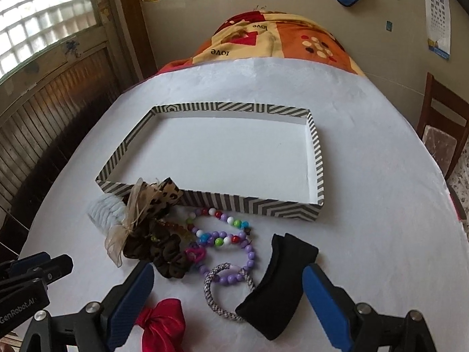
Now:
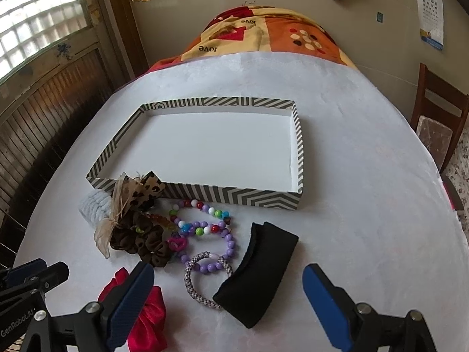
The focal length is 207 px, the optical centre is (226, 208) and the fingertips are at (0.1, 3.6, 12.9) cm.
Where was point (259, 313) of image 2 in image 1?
[281, 326]
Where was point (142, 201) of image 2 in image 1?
[159, 208]
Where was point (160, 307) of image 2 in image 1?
[179, 320]
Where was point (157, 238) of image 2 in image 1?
[175, 248]
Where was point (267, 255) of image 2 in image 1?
[290, 267]
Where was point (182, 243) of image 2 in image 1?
[200, 254]
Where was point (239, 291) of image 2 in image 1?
[261, 303]
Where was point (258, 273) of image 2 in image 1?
[280, 285]
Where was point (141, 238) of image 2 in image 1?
[157, 247]
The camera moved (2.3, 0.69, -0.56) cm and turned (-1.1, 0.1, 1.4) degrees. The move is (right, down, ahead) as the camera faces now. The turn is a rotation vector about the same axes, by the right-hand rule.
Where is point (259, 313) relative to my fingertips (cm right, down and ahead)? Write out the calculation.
In image 1: (281, 326)
Lens distortion: too large to triangulate
Depth ≈ 17.0 cm
Right of the camera ≈ 3.0 cm
Down from the camera ≈ 9.7 cm
From the fingertips = (right, down, depth) - fingertips = (3.0, 9.7, 17.0) - (0.1, 3.6, 12.9) = (2.9, 6.1, 4.1) cm
If I closed now, would that point be between the fingertips? no
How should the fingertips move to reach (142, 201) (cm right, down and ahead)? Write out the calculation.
In image 1: (159, 208)
Lens distortion: too large to triangulate
Depth ≈ 23.3 cm
Right of the camera ≈ -10.1 cm
Down from the camera ≈ -0.9 cm
From the fingertips = (right, down, depth) - fingertips = (-10.1, -0.9, 23.3) - (0.1, 3.6, 12.9) = (-10.2, -4.5, 10.4) cm
If I closed now, would that point be between the fingertips? no
